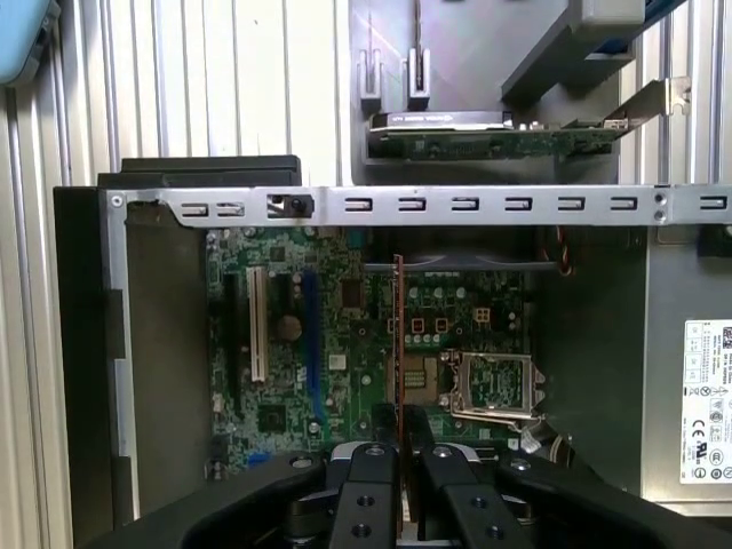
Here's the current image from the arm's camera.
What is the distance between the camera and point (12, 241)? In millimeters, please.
~359 millimeters
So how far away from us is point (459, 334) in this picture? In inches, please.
~13.7 inches
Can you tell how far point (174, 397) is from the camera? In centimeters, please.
~27.2 centimeters
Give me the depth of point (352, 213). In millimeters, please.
~188 millimeters
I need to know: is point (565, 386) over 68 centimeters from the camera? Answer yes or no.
no
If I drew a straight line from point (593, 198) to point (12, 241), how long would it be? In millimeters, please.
~417 millimeters
